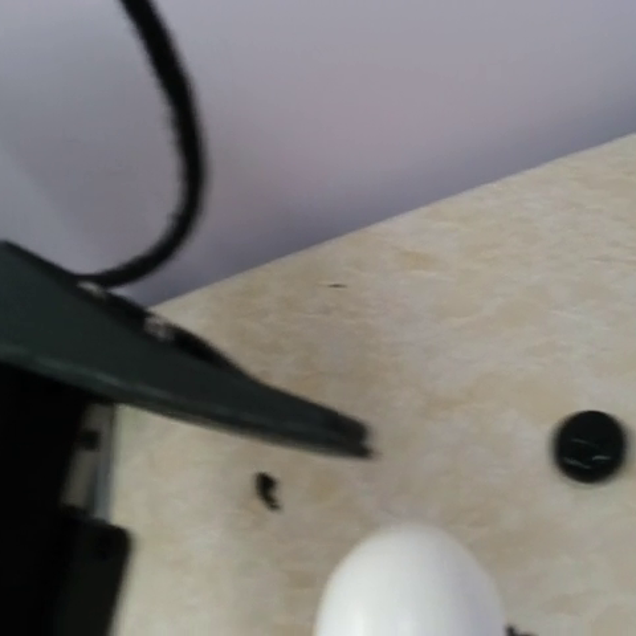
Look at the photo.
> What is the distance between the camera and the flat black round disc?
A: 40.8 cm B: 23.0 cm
A: 40.8 cm
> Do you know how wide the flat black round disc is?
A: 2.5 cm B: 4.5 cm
B: 4.5 cm
